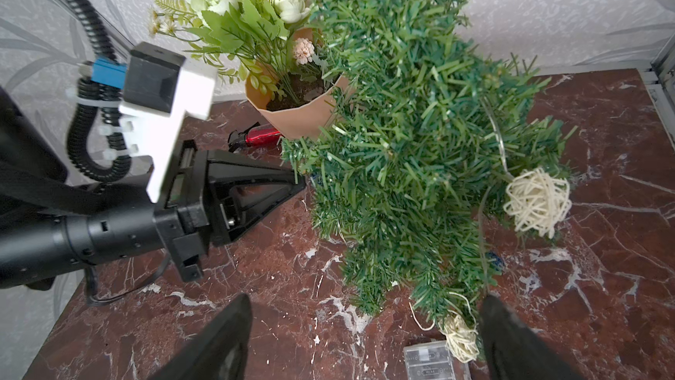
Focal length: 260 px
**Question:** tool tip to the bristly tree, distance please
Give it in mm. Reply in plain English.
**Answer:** About 85 mm straight-line.

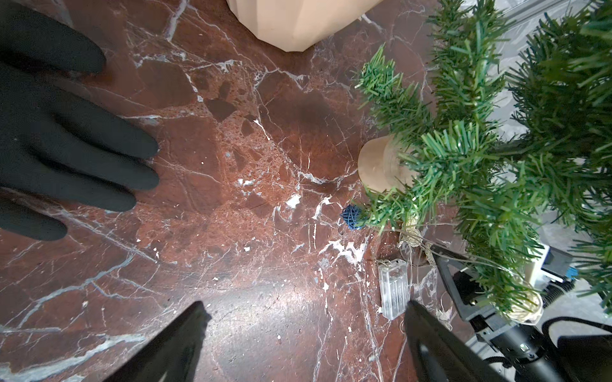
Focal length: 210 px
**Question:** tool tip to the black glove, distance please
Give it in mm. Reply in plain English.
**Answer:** About 200 mm straight-line.

